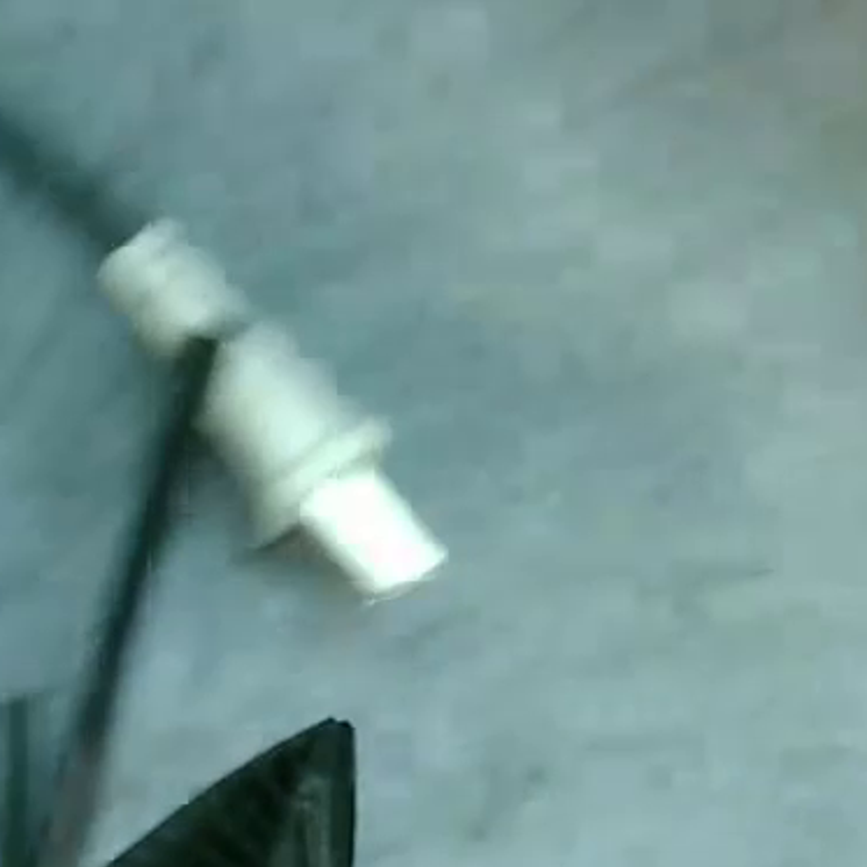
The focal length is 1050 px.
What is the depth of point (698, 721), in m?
0.18
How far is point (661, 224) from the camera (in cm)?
16.9
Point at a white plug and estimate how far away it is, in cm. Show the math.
Location: (301, 449)
Edges: (159, 223), (391, 590)
Size in pixels = √((391 - 159)² + (590 - 223)²) = 434 px
Physical size ≈ 6.0 cm
Depth = focal length · physical size / size in pixels = 1050 · 6.0 / 434 = 14.5 cm
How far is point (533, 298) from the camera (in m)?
0.16
